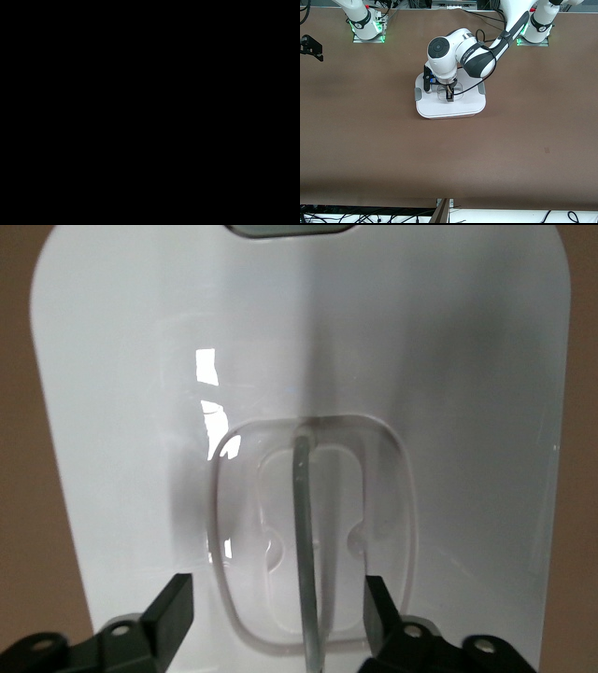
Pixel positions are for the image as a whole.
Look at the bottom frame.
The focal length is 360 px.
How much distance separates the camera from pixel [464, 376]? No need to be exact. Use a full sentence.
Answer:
In camera coordinates, pixel [464, 376] has a depth of 0.18 metres.
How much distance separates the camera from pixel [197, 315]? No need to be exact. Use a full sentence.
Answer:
In camera coordinates, pixel [197, 315] has a depth of 0.17 metres.
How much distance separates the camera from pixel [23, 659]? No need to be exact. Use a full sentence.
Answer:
In camera coordinates, pixel [23, 659] has a depth of 0.09 metres.
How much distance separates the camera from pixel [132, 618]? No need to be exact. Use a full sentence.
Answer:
In camera coordinates, pixel [132, 618] has a depth of 0.12 metres.
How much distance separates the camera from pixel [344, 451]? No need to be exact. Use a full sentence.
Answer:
In camera coordinates, pixel [344, 451] has a depth of 0.19 metres.
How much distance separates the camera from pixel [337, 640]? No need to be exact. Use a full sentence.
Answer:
In camera coordinates, pixel [337, 640] has a depth of 0.21 metres.
